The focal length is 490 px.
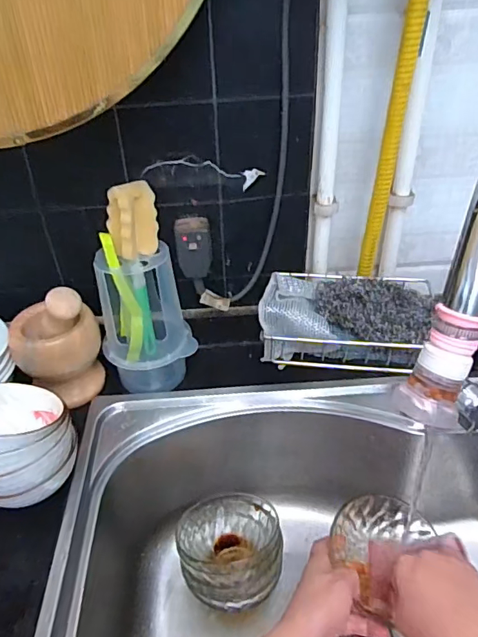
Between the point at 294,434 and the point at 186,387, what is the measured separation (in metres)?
0.172

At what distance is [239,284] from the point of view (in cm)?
66.5

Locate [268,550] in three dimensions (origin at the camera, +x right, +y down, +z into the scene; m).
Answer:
(0.033, 0.256, 0.544)

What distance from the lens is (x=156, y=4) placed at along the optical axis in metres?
0.390

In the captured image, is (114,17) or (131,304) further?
(131,304)

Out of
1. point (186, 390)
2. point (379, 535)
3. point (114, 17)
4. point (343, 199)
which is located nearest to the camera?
point (114, 17)

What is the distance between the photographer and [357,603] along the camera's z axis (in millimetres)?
478

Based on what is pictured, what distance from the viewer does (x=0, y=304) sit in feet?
2.075

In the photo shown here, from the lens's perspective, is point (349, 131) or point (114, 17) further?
point (349, 131)

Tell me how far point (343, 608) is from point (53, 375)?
39.0 cm

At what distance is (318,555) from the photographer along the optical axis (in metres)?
0.477

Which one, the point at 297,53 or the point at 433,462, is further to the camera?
the point at 433,462

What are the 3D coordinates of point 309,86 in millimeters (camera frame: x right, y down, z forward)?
(75, -249, 523)

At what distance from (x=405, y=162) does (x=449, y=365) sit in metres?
0.327

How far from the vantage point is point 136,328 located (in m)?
0.584

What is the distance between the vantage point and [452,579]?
40.8 cm

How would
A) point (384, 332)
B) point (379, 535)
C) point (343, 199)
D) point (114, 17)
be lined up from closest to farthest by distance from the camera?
point (114, 17) → point (384, 332) → point (379, 535) → point (343, 199)

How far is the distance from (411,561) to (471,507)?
27.4cm

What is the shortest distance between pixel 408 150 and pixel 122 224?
1.069 feet

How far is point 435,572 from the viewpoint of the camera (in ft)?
1.354

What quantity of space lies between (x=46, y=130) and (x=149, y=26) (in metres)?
0.124

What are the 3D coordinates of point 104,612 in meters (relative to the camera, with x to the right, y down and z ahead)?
(-0.146, 0.320, 0.532)

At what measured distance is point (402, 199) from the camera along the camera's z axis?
1.900 ft
